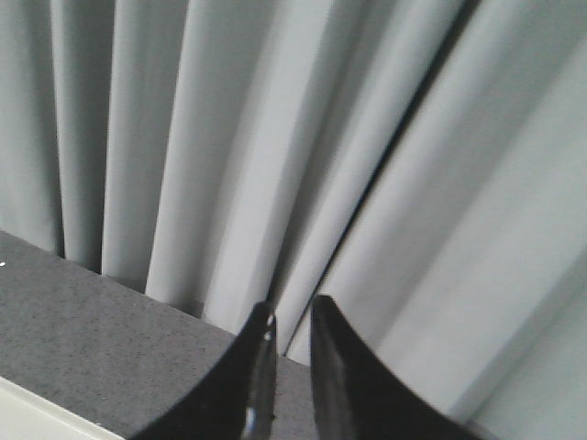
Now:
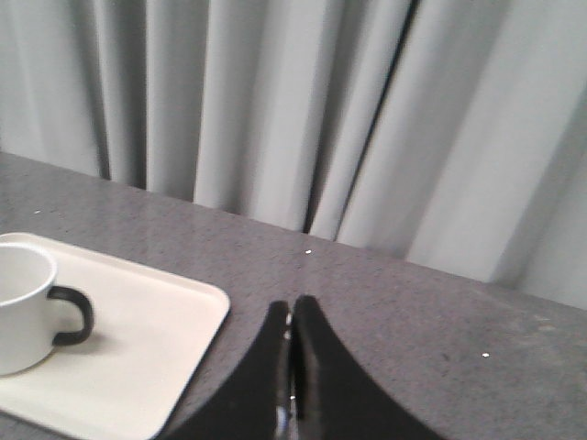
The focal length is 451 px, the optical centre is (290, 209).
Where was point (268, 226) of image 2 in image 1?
[217, 332]
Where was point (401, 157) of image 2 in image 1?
[357, 293]
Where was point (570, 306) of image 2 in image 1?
out of view
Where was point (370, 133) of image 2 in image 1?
[327, 262]
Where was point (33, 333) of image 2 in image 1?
out of view
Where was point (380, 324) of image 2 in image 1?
out of view
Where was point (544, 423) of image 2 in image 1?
out of view
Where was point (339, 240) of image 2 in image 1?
[289, 355]
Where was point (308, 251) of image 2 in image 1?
hidden
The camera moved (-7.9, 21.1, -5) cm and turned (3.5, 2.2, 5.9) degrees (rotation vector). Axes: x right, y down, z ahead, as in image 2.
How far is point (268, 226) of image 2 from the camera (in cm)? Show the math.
In image 1: (217, 332)
Lens distortion: small
With the camera's turn undone = (217, 332) rotated by (-3.5, -2.2, -5.9) degrees = (212, 371)
Disparity in y = 371 - 226 = 145 px
Pixels from centre = 371 - 209 = 162 px
Depth = (focal length * move down - pixels from centre * move ahead) / disparity = (451 * 21.1 - 162 * (-5)) / 145 = (9516.1 - (-810)) / 145 = 10326.1 / 145 = 71.2 cm
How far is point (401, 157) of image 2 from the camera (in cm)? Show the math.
In image 1: (357, 293)
Lens distortion: small
With the camera's turn undone = (357, 293) rotated by (-3.5, -2.2, -5.9) degrees = (350, 315)
Disparity in y = 315 - 157 = 158 px
Pixels from centre = 315 - 209 = 106 px
Depth = (focal length * move down - pixels from centre * move ahead) / disparity = (451 * 21.1 - 106 * (-5)) / 158 = (9516.1 - (-530)) / 158 = 10046.1 / 158 = 63.6 cm
